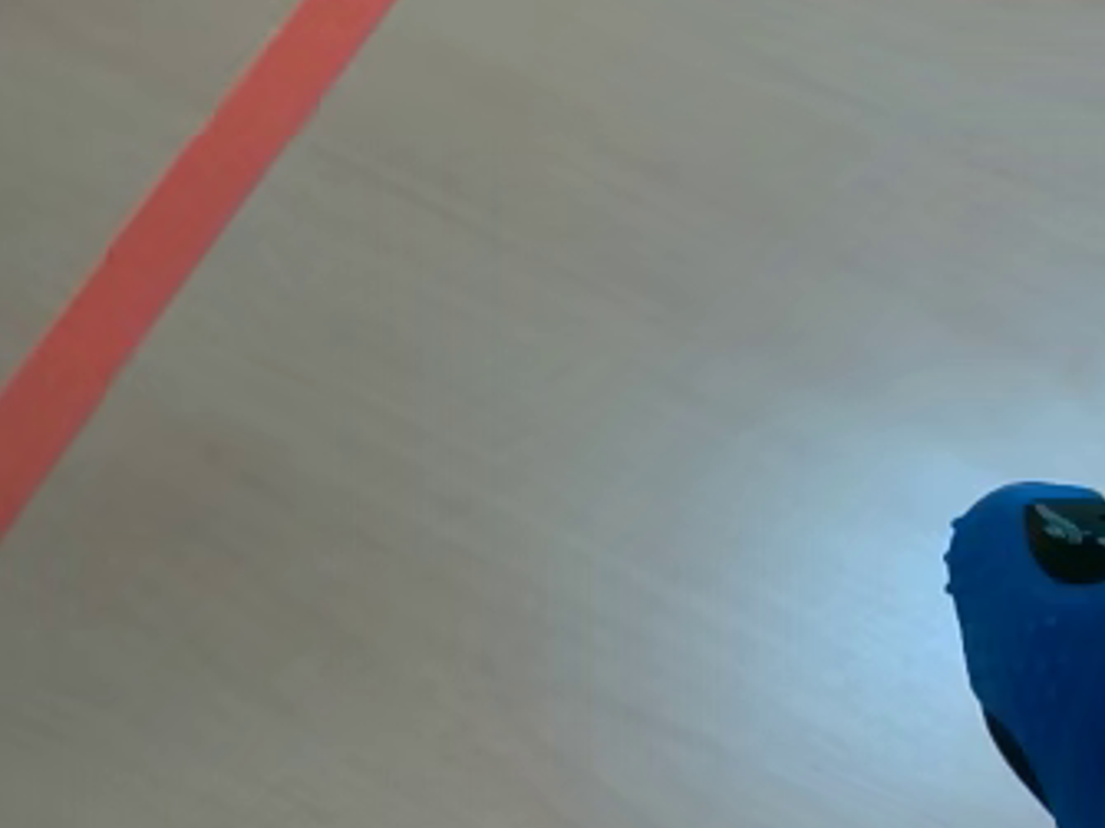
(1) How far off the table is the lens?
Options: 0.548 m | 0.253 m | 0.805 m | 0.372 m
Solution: 0.253 m
